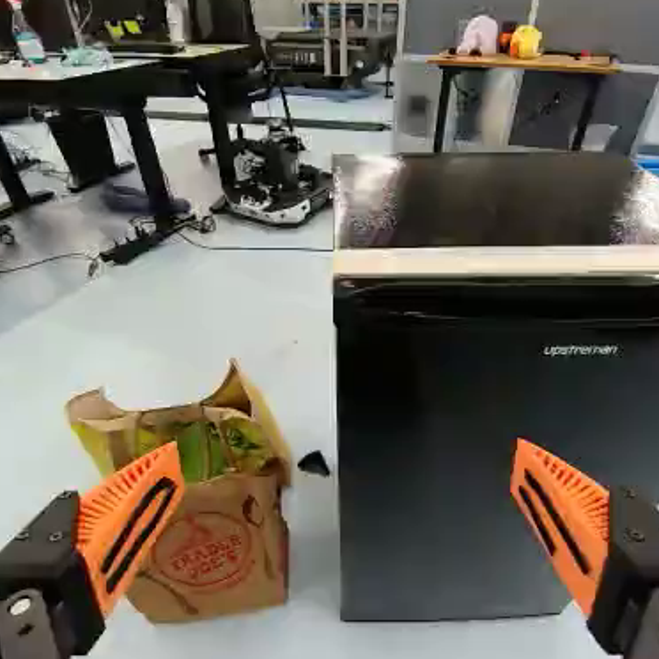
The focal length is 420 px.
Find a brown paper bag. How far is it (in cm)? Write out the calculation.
Pixel: (217, 560)
Opposite edges: (172, 407), (216, 615)
Size in pixels = √((216 - 172)² + (615 - 407)²) = 213 px
Physical size ≈ 44.4 cm
Distance = focal length × physical size / size in pixels = 420 × 44.4 / 213 = 87.5 cm
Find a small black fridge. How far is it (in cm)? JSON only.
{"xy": [551, 300], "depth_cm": 37.2}
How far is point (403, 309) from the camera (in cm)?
37.3
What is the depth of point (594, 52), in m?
2.471
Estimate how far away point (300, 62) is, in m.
4.889
